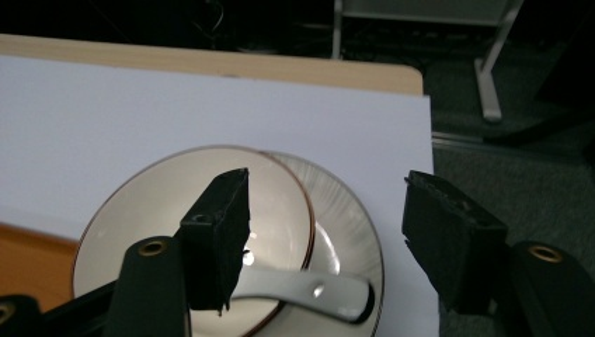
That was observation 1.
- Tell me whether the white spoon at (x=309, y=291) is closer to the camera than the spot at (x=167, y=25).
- Yes
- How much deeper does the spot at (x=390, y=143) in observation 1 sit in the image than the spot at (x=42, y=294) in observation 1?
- 83 mm
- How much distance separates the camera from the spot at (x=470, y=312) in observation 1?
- 73 mm
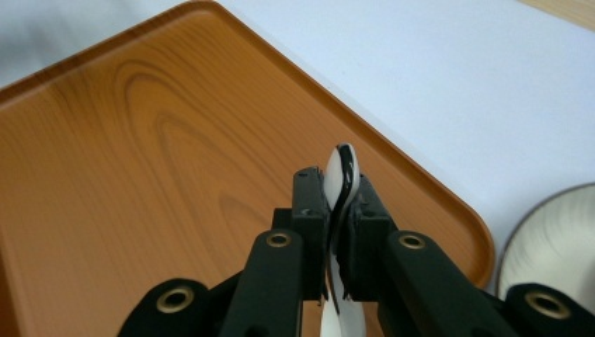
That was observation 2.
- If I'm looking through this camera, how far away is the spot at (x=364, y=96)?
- 263 mm
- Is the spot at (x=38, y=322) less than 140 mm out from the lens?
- No
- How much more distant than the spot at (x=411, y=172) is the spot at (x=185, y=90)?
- 69 mm
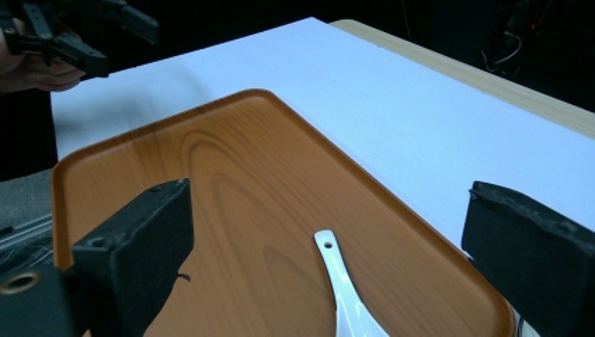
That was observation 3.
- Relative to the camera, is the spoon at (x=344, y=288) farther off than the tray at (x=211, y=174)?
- No
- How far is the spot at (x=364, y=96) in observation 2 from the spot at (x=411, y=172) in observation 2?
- 85 mm
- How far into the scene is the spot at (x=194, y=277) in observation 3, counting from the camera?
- 238 mm
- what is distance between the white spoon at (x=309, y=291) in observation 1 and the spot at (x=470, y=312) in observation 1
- 58 mm
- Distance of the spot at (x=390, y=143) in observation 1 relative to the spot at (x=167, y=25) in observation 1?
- 1403 mm
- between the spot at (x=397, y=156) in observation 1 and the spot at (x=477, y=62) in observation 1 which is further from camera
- The spot at (x=477, y=62) in observation 1
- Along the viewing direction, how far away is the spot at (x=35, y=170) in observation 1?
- 283 mm
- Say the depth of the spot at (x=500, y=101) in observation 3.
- 388 mm
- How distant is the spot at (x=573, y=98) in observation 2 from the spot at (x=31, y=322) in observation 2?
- 417 mm
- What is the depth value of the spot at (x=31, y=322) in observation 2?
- 187 mm
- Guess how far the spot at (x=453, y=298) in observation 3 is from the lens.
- 212 mm
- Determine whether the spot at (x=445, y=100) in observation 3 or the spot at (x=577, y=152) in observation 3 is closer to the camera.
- The spot at (x=577, y=152) in observation 3
